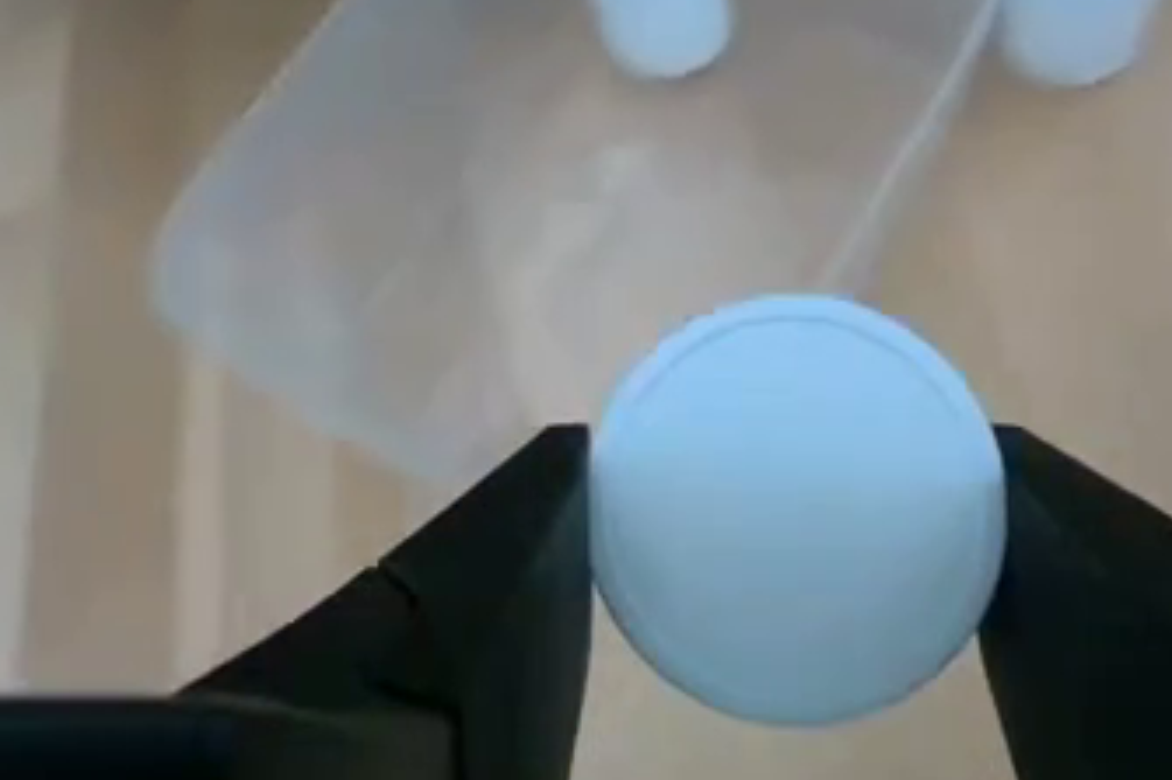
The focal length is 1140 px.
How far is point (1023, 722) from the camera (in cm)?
8.9
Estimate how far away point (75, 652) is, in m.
0.303
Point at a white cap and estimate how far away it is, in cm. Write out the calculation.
Position in the image: (795, 459)
Endpoints: (797, 299), (797, 722)
Apparent size = 722 − 299 = 423 px
True size ≈ 3.4 cm
Distance = focal length × true size ÷ apparent size = 1140 × 3.4 ÷ 423 = 9.2 cm
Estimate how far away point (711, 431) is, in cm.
9.4
